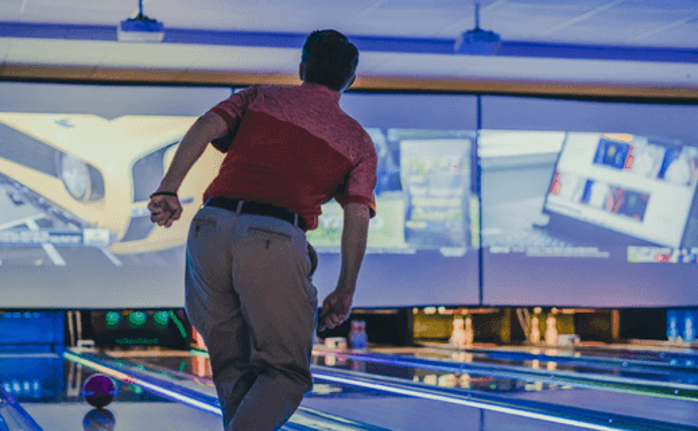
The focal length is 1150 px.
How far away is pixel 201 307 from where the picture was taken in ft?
7.94

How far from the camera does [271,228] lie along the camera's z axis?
2.38 m

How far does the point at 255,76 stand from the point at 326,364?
324 centimetres

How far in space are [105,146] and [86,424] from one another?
578 cm

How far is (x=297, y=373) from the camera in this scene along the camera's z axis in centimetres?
240

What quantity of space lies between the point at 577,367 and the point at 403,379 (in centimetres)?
137

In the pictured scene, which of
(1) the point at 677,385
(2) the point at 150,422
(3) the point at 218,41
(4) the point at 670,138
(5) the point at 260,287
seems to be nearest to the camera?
(5) the point at 260,287

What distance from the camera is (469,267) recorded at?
10.9 metres

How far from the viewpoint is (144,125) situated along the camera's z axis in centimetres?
1041

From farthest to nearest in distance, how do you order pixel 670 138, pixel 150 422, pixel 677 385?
1. pixel 670 138
2. pixel 677 385
3. pixel 150 422

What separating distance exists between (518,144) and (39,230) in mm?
4516

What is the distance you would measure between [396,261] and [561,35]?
276cm

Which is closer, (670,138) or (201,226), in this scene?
(201,226)

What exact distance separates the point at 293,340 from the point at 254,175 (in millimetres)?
361

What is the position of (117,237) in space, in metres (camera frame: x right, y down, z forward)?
(-2.04, 0.20, 10.23)

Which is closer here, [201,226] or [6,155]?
[201,226]

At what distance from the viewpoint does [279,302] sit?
7.68ft

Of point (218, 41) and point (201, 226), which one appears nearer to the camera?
point (201, 226)

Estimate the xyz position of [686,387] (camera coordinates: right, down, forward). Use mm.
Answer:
(1814, 923, 6178)

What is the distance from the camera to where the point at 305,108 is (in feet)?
8.31

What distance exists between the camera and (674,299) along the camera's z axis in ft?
37.2

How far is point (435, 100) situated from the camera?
1102 centimetres

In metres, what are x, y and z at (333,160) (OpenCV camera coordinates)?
(-0.03, -0.12, 2.52)
